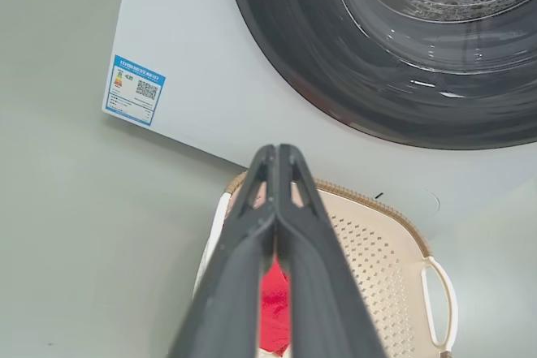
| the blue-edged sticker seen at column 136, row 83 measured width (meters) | 0.069 |
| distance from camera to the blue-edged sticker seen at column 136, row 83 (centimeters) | 53.5 |
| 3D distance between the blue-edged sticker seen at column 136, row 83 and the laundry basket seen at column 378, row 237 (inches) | 15.5 |
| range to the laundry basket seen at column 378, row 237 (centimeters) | 54.8 |
